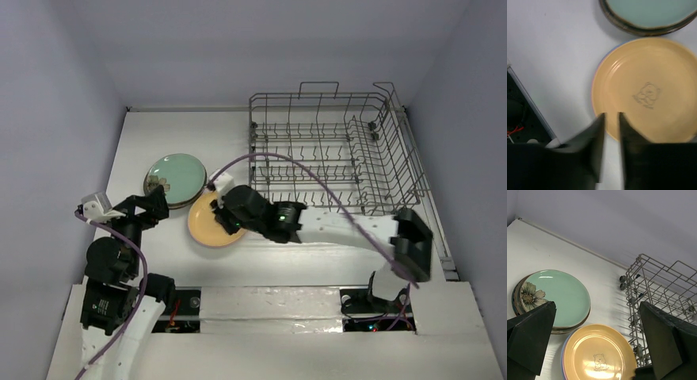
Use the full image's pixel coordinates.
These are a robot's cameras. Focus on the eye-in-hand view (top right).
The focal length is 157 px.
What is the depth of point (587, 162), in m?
0.06
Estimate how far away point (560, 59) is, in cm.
34.4
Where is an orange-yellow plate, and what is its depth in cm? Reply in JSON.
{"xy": [656, 87], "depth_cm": 29.6}
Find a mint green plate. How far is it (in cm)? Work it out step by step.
Position in the image: (656, 10)
Endpoints: (607, 18), (694, 18)
Size in pixels = 694 - 607 = 87 px
Actual size ≈ 15.6 cm
Depth = focal length * actual size / size in pixels = 157 * 15.6 / 87 = 28.2 cm
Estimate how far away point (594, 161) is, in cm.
7.7
